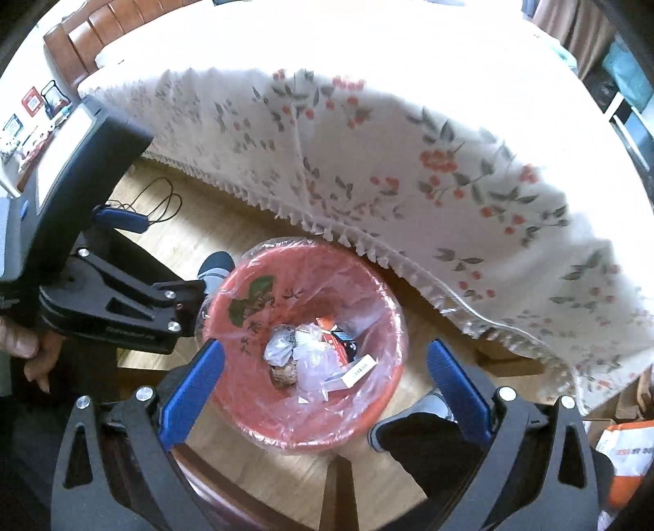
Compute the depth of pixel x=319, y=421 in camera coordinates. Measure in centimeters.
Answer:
Approx. 33.3 cm.
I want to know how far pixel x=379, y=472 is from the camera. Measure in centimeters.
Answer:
Approx. 47.8 cm.
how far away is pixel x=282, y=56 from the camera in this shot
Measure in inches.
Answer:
Approx. 6.7 in.
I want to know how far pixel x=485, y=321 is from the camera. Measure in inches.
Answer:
Approx. 9.7 in.
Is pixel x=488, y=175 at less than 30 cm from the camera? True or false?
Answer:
True.
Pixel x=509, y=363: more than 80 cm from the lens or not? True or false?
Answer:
False.
